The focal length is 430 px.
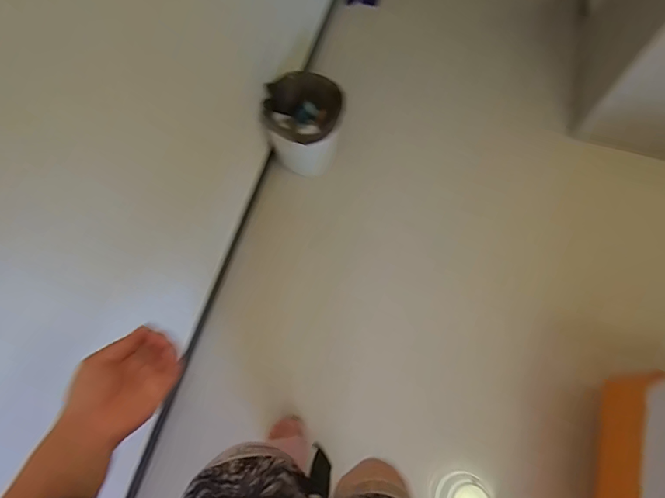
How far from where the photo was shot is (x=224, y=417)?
4.572 feet

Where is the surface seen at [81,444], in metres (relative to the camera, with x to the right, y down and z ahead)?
(-0.224, 0.174, 0.385)

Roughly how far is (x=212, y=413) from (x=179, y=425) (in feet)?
0.367

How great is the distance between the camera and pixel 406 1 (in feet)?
6.803

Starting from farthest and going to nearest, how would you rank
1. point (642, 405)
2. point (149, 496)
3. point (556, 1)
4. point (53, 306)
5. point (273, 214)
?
1. point (556, 1)
2. point (273, 214)
3. point (149, 496)
4. point (642, 405)
5. point (53, 306)

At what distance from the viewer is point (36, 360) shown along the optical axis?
542mm

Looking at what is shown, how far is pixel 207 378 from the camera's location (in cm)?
139.7

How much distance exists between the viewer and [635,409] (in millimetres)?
1076

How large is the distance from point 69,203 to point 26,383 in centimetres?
24.1

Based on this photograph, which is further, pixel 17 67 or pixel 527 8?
pixel 527 8

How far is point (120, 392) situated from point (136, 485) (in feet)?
3.258

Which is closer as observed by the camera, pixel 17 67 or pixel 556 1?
pixel 17 67

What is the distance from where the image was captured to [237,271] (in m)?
1.474

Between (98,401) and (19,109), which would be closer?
(19,109)

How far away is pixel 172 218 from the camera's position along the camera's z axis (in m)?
0.674

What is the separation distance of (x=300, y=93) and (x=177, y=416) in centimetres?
105.6

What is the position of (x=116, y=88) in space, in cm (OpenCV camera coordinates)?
(-23.8, -17.8, 47.6)

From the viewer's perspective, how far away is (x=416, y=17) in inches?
84.22

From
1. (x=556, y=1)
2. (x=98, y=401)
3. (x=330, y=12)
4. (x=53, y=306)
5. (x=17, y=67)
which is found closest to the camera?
(x=17, y=67)

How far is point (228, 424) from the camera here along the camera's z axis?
1.389 metres

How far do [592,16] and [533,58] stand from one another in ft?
1.674

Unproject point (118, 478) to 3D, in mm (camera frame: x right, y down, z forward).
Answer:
(-524, 562, 1057)

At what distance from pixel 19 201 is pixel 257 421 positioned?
3.951ft
